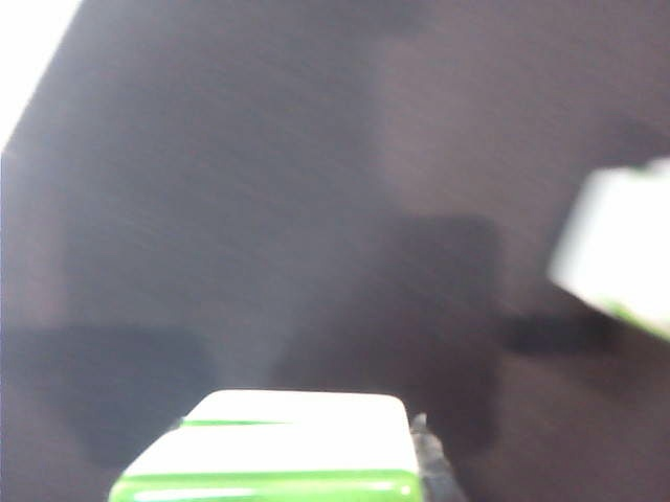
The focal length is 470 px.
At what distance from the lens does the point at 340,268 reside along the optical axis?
0.419ft

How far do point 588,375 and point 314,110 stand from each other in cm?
10.6

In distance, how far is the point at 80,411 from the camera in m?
0.129

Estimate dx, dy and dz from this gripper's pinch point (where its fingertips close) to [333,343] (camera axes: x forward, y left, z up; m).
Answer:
(0.035, -0.006, 0.013)

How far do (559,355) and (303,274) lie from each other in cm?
7.6

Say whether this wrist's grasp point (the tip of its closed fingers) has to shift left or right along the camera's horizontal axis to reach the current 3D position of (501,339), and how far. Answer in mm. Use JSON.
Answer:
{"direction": "right", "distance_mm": 53}

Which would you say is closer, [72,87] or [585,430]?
[72,87]

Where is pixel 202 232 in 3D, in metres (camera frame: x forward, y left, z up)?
(0.124, 0.037, 0.005)

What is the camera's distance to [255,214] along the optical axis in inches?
4.89

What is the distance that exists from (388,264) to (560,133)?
0.057 m

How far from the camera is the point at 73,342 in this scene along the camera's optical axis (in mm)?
126

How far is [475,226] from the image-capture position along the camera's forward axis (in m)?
0.129

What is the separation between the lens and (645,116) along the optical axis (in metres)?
0.128

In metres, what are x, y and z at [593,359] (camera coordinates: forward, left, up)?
(0.135, -0.071, -0.030)

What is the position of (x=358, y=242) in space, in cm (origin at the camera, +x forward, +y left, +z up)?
(12.7, -0.4, 0.3)

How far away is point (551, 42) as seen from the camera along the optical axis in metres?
0.124

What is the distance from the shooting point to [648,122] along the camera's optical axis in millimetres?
129

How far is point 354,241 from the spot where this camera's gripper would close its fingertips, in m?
0.053

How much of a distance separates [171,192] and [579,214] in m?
0.109

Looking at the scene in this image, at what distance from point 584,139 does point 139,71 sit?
11.6 centimetres

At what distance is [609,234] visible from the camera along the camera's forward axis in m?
0.120

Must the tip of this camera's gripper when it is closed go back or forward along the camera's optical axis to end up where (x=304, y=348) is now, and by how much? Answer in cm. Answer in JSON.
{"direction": "forward", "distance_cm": 3.5}

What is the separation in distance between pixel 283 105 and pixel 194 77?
0.074 ft
